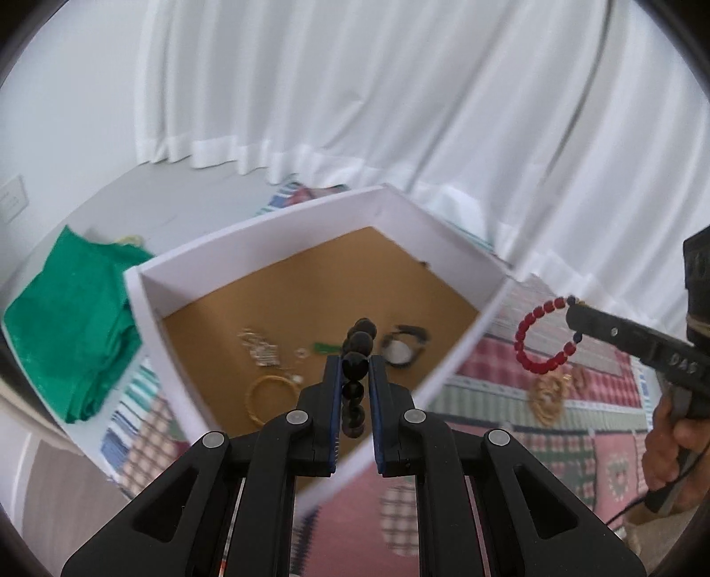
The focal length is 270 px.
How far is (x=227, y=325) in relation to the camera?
0.338 metres

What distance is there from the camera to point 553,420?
0.335m

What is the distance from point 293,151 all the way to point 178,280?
44.3cm

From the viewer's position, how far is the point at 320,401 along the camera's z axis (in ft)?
0.297

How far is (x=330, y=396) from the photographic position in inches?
3.63

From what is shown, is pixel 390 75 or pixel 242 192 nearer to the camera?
pixel 390 75

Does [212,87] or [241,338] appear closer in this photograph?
[241,338]

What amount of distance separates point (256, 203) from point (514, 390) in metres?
0.634

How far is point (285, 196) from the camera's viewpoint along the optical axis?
1.921 feet

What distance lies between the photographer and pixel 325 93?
19.52 inches

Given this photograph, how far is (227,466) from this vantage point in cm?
6.0

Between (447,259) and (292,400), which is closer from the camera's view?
(292,400)

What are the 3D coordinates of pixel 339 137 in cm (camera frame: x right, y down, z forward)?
(-3.0, -34.8, 54.0)

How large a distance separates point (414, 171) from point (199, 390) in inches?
23.79

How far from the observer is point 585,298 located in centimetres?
59.1

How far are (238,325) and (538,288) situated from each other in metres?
0.673

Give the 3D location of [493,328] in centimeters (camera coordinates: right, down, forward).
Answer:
(25.8, 6.3, 45.1)

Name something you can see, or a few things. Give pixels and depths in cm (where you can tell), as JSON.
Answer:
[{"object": "black bead bracelet", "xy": [360, 341]}, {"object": "red bead bracelet", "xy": [543, 335]}, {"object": "folded green cloth", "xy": [75, 324]}, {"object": "gold bangle", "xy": [271, 394]}, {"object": "dark watch-like band", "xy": [405, 345]}, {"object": "white box", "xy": [275, 235], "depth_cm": 38.8}]
